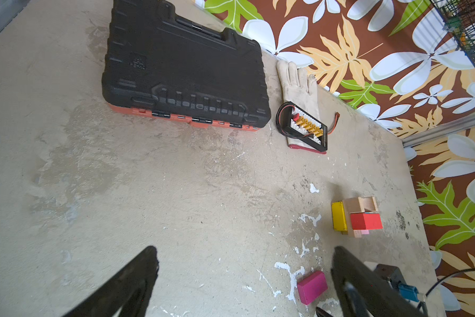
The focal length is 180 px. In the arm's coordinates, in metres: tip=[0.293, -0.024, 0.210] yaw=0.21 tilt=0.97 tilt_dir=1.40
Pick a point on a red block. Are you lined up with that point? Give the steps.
Red block: pixel (364, 220)
Where the gripper would land, going straight down: (177, 246)
Offset right in the image ≈ 0.343 m
Offset up in the image ≈ 0.038 m
Image right, in the arm's axes = (cos(yaw), sin(yaw)) = (cos(0.21), sin(0.21)) = (0.978, 0.208)
Image up, in the arm's axes = (-sin(yaw), cos(yaw)) = (-0.208, 0.978)
Move = offset right · image right + offset up · image up = 0.343 · (0.978, 0.208) + 0.038 · (-0.208, 0.978) = (0.328, 0.109) m
Target = tip + move = (0.293, -0.024) + (0.328, 0.109) = (0.621, 0.085) m
Length of the move = √(0.328² + 0.109²) = 0.346 m
Lined up (within 0.02 m)? 0.346 ≥ 0.02, so no
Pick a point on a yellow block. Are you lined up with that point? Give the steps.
Yellow block: pixel (338, 209)
Where the gripper would land, going straight down: (177, 246)
Offset right in the image ≈ 0.344 m
Offset up in the image ≈ 0.065 m
Image right, in the arm's axes = (cos(yaw), sin(yaw)) = (cos(0.21), sin(0.21)) = (0.978, 0.208)
Image up, in the arm's axes = (-sin(yaw), cos(yaw)) = (-0.208, 0.978)
Move = offset right · image right + offset up · image up = 0.344 · (0.978, 0.208) + 0.065 · (-0.208, 0.978) = (0.323, 0.135) m
Target = tip + move = (0.293, -0.024) + (0.323, 0.135) = (0.616, 0.111) m
Length of the move = √(0.323² + 0.135²) = 0.350 m
Lined up (within 0.02 m)? 0.350 ≥ 0.02, so no
